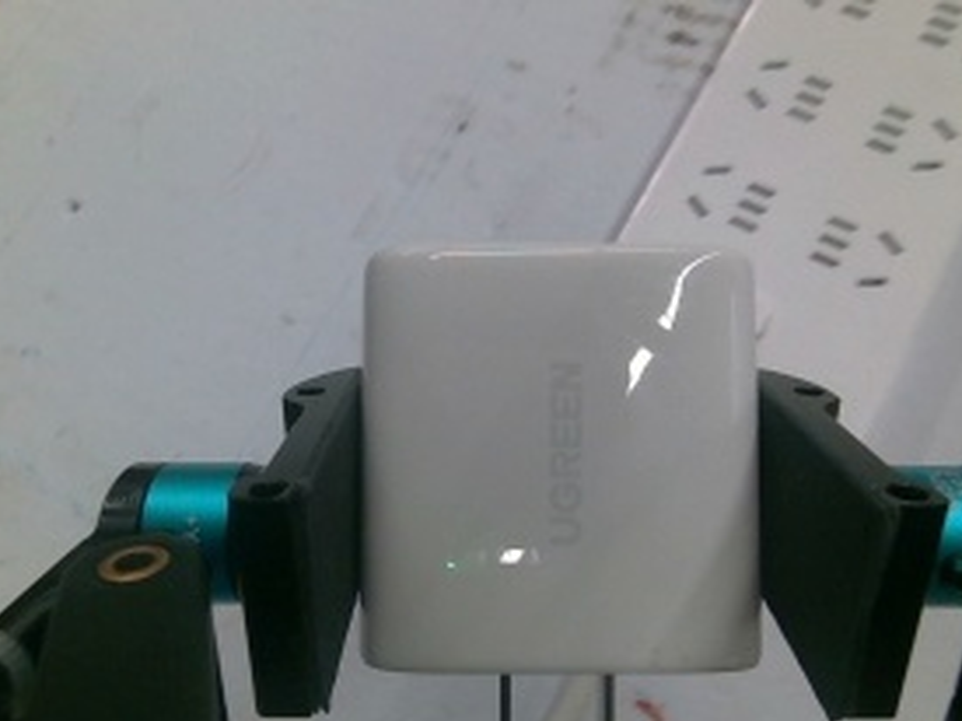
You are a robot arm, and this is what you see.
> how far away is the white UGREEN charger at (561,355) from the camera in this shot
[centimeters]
about 9cm
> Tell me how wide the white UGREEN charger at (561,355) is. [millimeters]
about 48mm
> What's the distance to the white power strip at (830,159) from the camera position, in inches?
about 9in
